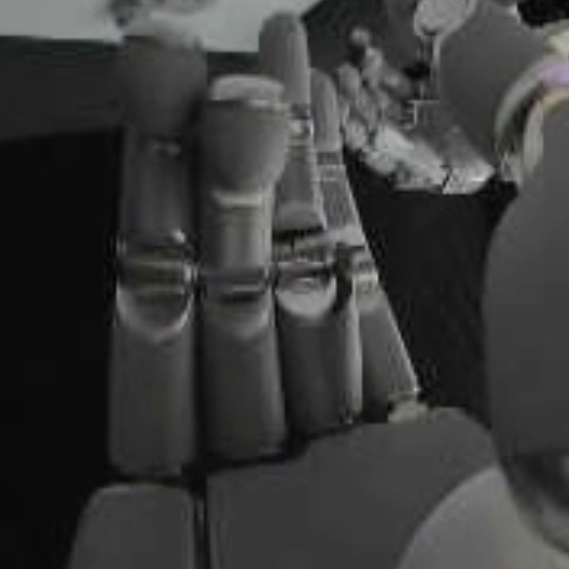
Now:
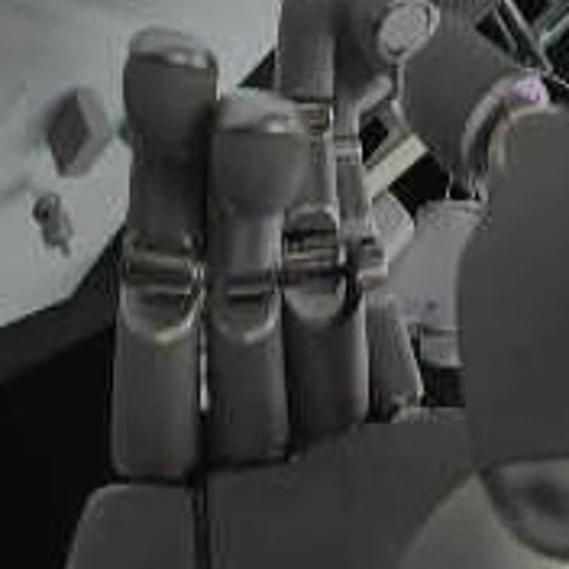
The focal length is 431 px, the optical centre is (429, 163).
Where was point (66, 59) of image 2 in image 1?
out of view
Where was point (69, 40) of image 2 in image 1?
out of view
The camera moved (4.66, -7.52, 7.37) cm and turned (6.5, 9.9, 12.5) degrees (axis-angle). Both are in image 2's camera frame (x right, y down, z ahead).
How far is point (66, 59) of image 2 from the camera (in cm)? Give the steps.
Same point in image 1: out of view, so can't triangulate
Depth ~ 11.1 cm
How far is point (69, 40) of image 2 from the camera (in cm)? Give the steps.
Same point in image 1: out of view, so can't triangulate
Depth ~ 10.7 cm
